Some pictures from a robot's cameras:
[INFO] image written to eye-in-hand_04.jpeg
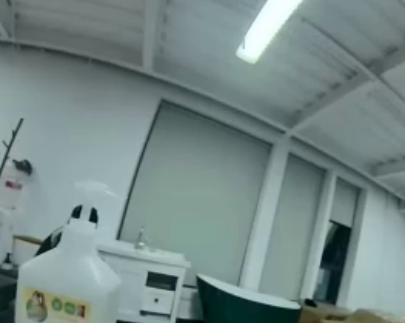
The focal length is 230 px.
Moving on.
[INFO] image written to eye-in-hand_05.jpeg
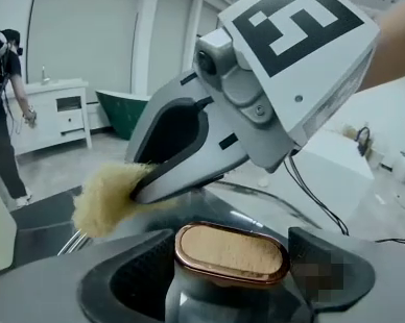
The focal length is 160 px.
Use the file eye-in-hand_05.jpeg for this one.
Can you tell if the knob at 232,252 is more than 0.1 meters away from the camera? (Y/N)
N
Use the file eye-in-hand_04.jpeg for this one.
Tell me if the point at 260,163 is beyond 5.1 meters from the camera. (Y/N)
N
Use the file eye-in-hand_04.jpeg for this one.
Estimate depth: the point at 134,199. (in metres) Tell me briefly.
That's 2.82 meters.
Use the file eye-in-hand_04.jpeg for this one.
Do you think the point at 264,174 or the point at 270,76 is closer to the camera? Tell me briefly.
The point at 270,76 is nearer the lens.
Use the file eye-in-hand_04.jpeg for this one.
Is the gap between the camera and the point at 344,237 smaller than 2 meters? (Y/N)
N
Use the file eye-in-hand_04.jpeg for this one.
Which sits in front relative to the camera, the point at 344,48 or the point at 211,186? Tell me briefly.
The point at 344,48 is the nearer one.
